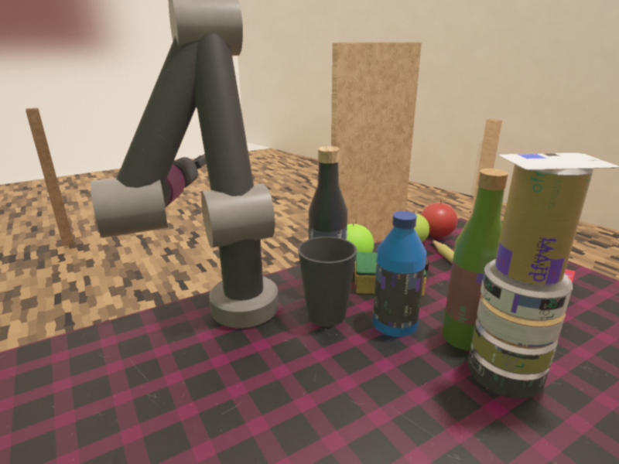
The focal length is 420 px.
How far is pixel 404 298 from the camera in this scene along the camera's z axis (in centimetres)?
54.3

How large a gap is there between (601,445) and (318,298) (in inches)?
13.39

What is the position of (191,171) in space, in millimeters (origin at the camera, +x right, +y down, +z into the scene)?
(-197, -102, 695)

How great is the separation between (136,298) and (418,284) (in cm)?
198.6

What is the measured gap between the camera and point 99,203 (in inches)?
20.28

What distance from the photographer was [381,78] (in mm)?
2248

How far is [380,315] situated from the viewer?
569 mm

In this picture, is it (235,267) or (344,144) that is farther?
(344,144)

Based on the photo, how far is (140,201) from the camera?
53.1 centimetres

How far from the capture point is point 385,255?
0.532 metres

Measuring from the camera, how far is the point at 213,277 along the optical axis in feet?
7.872

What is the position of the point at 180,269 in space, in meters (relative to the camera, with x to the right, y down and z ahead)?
(-0.771, 0.225, 2.486)

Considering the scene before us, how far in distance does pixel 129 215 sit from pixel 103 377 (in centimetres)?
20.0

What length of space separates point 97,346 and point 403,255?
1.381 ft

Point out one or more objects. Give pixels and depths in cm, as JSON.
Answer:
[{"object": "can", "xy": [541, 224], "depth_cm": 39.1}, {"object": "bottle", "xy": [473, 258], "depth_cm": 49.2}]

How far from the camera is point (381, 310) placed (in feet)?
1.850

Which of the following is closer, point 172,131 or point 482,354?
point 482,354

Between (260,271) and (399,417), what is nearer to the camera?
(399,417)
